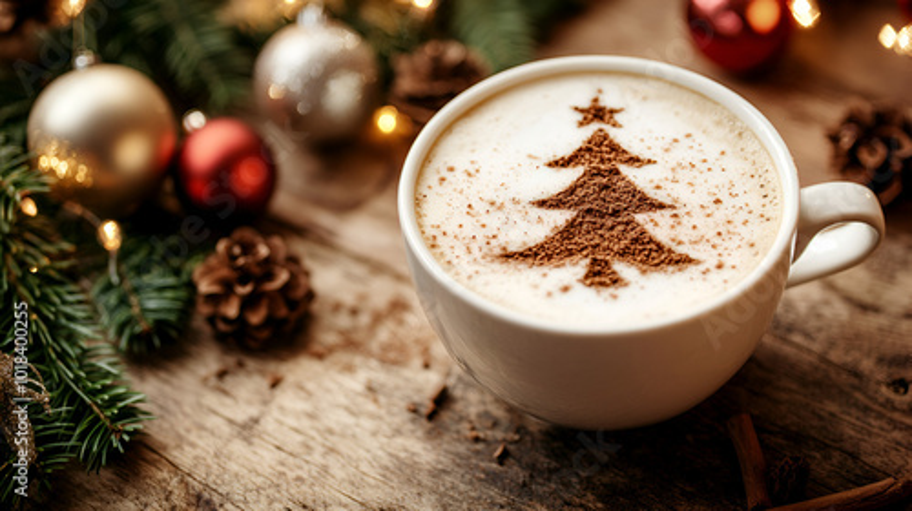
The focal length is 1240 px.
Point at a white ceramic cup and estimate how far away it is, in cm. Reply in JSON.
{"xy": [652, 345], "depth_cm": 33.2}
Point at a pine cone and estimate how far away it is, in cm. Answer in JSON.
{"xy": [252, 287], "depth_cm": 42.4}
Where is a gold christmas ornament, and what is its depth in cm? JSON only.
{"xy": [103, 137], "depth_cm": 43.5}
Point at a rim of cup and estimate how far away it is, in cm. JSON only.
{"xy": [595, 66], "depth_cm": 40.5}
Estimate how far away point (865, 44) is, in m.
0.493
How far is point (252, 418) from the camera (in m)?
0.401
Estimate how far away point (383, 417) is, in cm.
40.0
